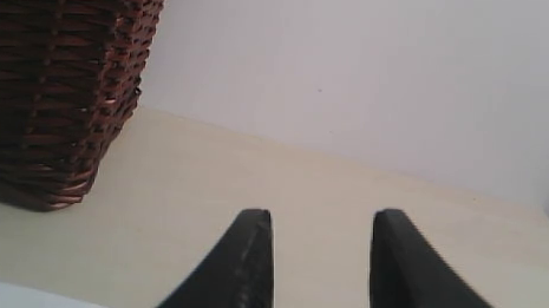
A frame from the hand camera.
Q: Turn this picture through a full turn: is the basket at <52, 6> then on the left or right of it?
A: left
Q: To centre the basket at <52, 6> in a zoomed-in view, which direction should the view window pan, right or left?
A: left
